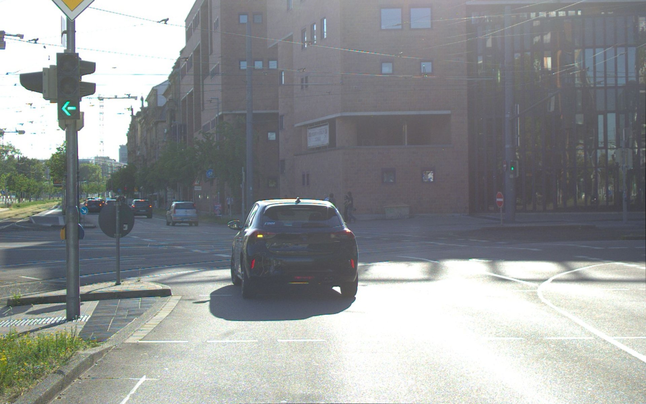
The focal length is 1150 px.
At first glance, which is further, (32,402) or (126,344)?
(126,344)

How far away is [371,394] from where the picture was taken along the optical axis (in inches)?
338

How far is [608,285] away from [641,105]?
50316 mm

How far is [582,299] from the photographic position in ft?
54.4

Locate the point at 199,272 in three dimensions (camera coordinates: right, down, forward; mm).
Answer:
(-2492, 1525, 23693)

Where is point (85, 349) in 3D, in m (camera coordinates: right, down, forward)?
(-2.00, 1.28, 9.79)

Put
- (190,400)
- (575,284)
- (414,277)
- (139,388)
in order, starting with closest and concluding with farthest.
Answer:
(190,400) < (139,388) < (575,284) < (414,277)

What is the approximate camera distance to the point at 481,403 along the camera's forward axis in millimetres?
8321

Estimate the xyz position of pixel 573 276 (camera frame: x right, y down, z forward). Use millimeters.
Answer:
(4603, 1419, 21002)

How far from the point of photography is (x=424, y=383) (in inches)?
359

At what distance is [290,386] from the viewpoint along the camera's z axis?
29.4 ft

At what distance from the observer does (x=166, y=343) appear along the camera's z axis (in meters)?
11.4

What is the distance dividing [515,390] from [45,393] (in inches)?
138

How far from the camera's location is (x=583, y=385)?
9203 millimetres

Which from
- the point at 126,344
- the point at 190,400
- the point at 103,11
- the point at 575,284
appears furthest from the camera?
the point at 575,284

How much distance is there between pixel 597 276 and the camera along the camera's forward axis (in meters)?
20.9

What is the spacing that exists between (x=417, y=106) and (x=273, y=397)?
2467 inches

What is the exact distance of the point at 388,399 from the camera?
8.56 metres

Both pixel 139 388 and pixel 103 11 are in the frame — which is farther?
pixel 103 11

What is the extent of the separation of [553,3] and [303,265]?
5763cm

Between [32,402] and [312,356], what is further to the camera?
[312,356]

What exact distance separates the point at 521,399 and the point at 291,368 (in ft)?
7.17

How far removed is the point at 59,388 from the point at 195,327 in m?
4.56
